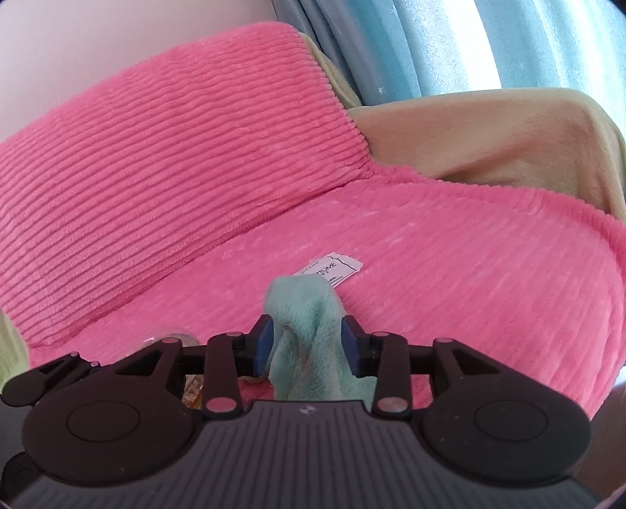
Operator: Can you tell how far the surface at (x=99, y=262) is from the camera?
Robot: 45.2 centimetres.
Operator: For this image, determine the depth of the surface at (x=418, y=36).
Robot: 56.2 centimetres.
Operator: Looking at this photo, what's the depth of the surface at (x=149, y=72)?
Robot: 45.2 centimetres.
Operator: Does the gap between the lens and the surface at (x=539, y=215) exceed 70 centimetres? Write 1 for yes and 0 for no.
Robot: 0
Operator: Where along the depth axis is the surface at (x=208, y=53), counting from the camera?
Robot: 48.4 centimetres.
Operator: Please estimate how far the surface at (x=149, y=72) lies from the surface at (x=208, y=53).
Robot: 12.9 centimetres.
